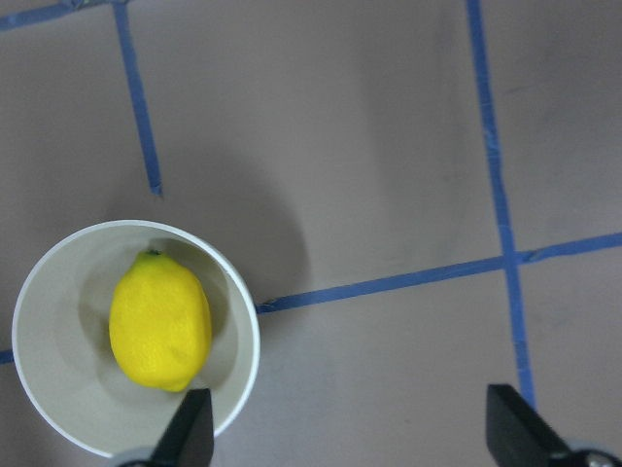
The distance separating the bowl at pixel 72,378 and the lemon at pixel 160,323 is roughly 3.1 in.
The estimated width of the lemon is 2.6 in.
